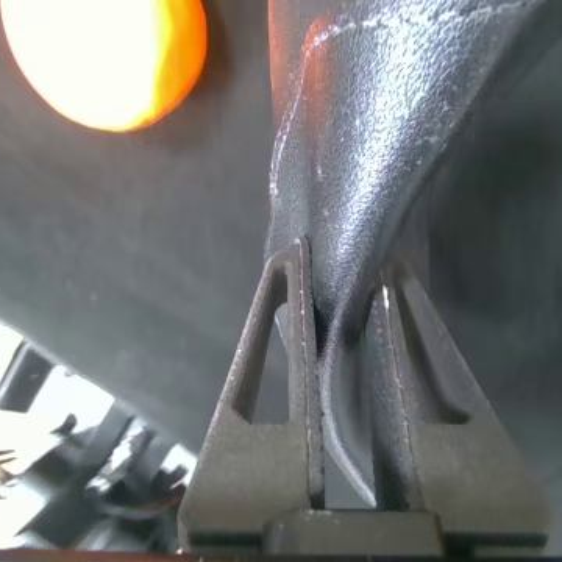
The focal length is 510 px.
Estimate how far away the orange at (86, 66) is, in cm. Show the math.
Real size ≈ 7.0 cm
Edge pixels: (19, 66), (202, 66)
Apparent size = 202 − 19 = 183 px
Depth = focal length × real size / apparent size = 510 × 7.0 / 183 = 19.5 cm
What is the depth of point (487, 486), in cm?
8.0
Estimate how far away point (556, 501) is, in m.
0.275
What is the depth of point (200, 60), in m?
0.207
